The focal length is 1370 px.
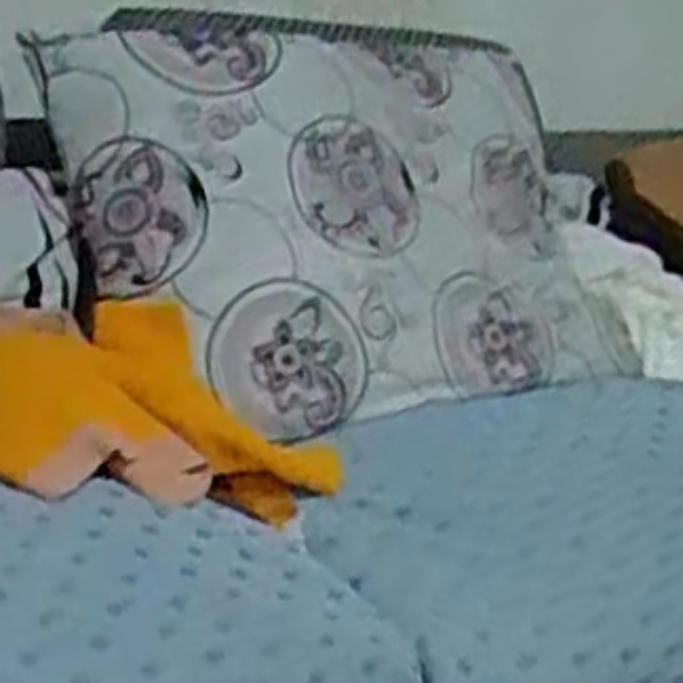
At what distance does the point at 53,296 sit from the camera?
1567mm

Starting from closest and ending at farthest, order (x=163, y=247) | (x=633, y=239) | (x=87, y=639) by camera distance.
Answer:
(x=87, y=639) → (x=163, y=247) → (x=633, y=239)

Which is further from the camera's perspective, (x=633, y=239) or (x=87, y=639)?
(x=633, y=239)

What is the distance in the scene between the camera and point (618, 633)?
1304 millimetres

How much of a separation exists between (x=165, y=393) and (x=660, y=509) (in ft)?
1.799

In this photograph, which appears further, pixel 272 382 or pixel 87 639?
pixel 272 382

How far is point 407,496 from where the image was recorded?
1496 millimetres

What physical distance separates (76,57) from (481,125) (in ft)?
1.860

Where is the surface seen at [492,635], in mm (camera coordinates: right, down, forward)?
(144, 281, 1295)

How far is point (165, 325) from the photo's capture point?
4.924ft

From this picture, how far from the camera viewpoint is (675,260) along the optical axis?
82.99 inches

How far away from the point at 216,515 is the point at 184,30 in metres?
0.587

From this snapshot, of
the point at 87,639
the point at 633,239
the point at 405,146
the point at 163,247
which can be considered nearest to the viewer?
the point at 87,639

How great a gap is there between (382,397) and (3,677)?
66.7cm

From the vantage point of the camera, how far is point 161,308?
151.2 centimetres

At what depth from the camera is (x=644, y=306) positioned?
205.2cm

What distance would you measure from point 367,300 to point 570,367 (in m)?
0.304

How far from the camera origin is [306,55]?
1.704m

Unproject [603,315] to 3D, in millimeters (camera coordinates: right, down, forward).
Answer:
(350, -35, 1826)

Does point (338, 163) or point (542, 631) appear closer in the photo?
point (542, 631)

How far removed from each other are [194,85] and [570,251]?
26.48 inches

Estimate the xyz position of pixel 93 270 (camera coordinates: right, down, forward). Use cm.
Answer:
(-28.3, -8.0, 156.3)

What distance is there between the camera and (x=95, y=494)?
129.4cm
